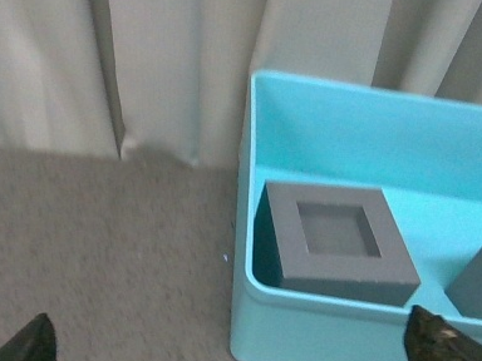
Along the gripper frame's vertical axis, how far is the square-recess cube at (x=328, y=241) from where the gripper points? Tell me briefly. Move the gripper 110 mm down.
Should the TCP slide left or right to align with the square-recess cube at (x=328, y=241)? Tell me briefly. Hmm, right.
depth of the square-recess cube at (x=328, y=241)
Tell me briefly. About 350 mm from the camera.
